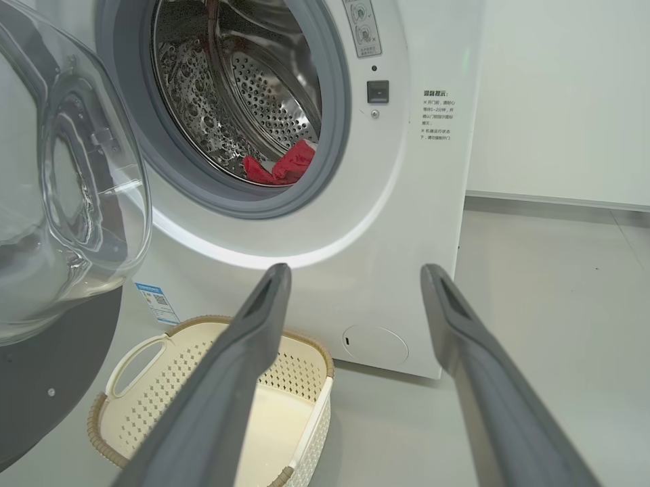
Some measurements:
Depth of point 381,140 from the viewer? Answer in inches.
That's 14.3 in.

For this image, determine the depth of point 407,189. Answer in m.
Looks like 0.363 m.

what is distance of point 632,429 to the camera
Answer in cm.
Its depth is about 42.5 cm.

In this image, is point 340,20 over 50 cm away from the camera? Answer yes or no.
no

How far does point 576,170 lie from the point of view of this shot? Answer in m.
0.818 m, roughly.

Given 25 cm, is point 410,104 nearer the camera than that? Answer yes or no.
no

